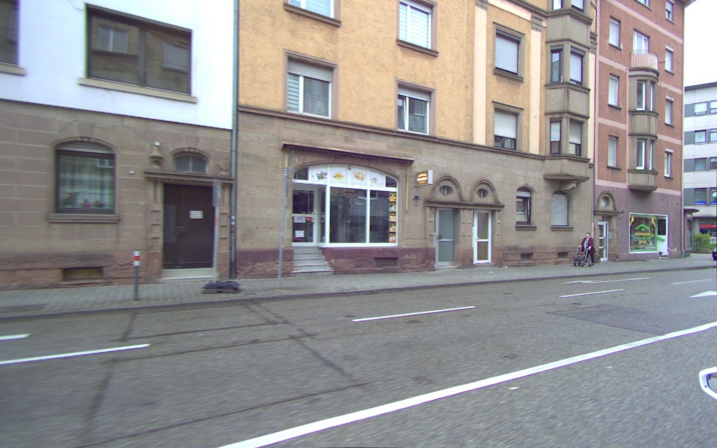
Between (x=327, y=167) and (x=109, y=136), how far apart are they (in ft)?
19.8

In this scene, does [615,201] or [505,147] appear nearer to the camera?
[505,147]

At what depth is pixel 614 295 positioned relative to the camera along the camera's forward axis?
8.85 meters

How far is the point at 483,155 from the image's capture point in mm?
15637

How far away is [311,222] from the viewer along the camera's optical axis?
12797 millimetres

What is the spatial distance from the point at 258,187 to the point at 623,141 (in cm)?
2116

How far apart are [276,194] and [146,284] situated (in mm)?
4145

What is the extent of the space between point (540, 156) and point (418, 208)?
7.72 metres

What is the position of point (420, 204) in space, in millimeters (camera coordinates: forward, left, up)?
(13945, -2256, 818)

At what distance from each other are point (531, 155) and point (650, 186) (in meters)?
10.1

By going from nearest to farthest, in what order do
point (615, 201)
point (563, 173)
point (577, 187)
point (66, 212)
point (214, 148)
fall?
point (66, 212) < point (214, 148) < point (563, 173) < point (577, 187) < point (615, 201)

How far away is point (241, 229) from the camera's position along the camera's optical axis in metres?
10.7

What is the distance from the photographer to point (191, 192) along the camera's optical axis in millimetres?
10438

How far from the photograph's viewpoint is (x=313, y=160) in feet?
39.0

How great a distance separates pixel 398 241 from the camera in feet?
44.5

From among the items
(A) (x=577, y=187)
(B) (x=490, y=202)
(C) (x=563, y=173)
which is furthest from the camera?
(A) (x=577, y=187)

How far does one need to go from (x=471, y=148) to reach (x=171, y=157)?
11.2 meters

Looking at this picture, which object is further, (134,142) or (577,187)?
(577,187)

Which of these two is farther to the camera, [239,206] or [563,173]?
[563,173]

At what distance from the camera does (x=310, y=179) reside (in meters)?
12.0

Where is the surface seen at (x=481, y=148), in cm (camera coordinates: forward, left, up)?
(1559, -510, 320)

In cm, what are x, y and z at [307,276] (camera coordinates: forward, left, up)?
(1105, 163, -145)

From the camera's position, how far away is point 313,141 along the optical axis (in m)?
11.8
